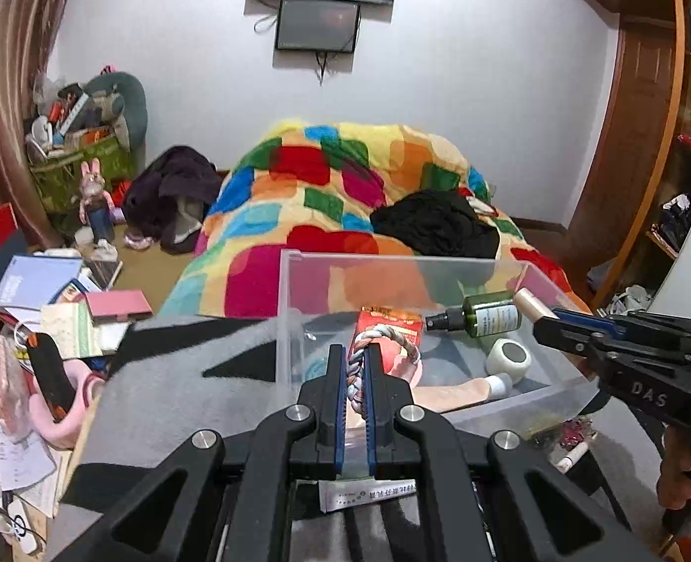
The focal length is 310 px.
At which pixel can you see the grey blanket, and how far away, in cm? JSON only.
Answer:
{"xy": [167, 383], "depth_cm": 19.8}

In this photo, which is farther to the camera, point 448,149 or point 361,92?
point 361,92

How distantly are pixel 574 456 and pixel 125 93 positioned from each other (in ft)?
6.521

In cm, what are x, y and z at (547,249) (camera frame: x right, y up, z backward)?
(145.5, 22.5, -185.4)

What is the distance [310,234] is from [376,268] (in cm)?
30.5

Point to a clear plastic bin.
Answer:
[307, 259]

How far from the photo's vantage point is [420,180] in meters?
0.848

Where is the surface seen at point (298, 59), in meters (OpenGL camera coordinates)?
(-0.254, 1.137, -1.266)

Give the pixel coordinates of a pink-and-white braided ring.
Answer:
[355, 353]

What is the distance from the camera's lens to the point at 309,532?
0.129 m

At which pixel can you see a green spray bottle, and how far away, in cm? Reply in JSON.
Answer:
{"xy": [491, 318], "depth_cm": 26.0}

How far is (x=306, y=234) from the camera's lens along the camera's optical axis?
0.533m

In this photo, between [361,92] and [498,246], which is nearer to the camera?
[498,246]

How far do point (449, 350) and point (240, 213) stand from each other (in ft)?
1.799

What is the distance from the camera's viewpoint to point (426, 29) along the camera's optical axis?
3.896 ft

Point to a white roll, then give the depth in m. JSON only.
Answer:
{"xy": [508, 358], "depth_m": 0.236}

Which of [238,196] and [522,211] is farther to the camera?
[522,211]

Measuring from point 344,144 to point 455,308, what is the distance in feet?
2.219

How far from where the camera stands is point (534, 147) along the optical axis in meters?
1.673

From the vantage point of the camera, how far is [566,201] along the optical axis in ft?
6.454

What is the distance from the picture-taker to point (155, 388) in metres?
0.192

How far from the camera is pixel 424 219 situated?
0.672 meters

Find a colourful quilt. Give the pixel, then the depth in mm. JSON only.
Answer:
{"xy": [337, 189], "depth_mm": 744}
